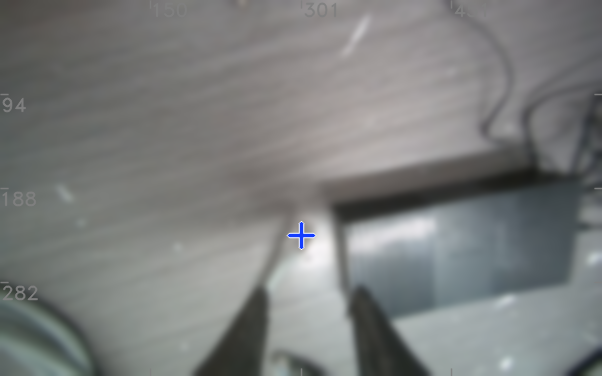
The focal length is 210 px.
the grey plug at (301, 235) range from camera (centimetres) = 12.9
